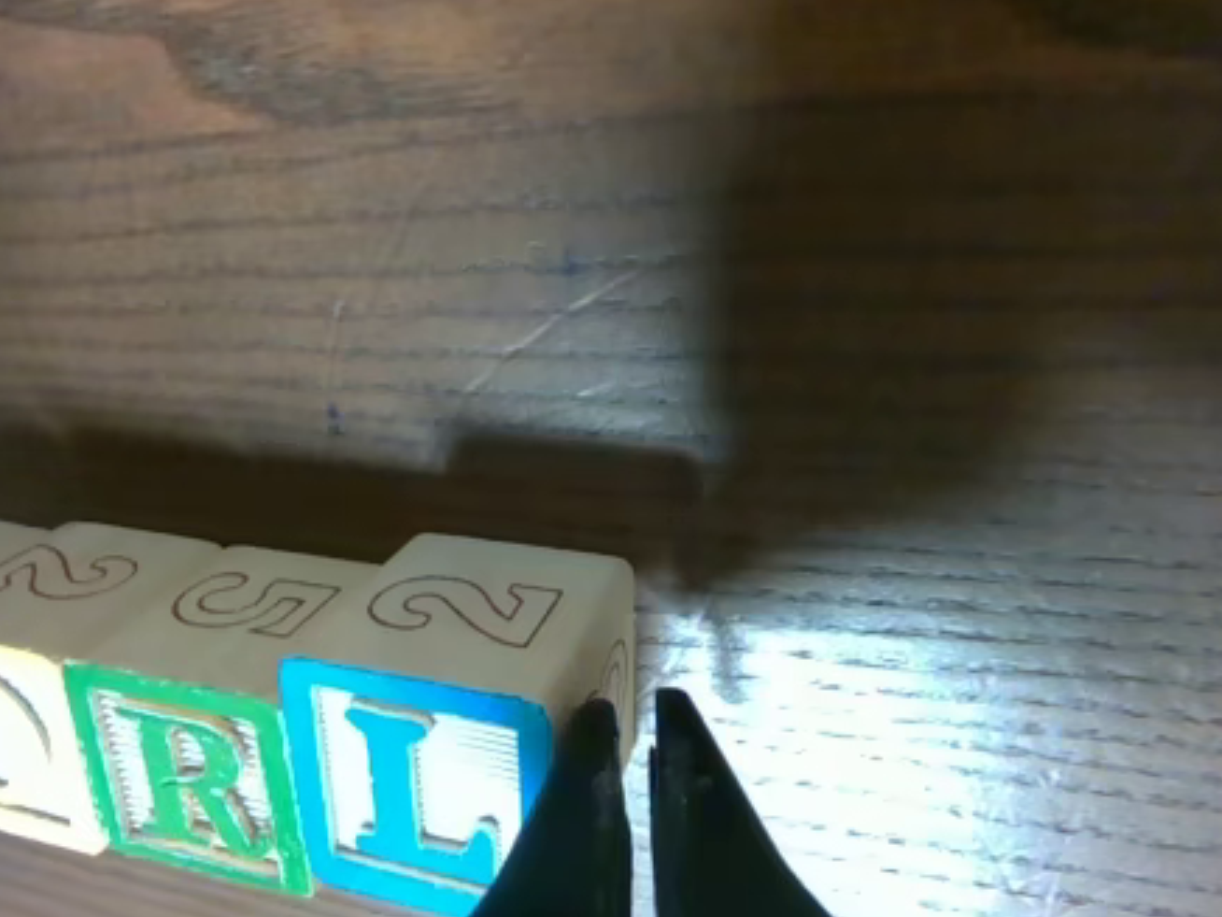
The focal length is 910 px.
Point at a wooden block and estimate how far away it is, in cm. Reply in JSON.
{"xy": [175, 685], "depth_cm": 9.7}
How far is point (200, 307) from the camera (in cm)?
11.7
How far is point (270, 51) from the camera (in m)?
0.10
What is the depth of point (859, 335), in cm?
9.4
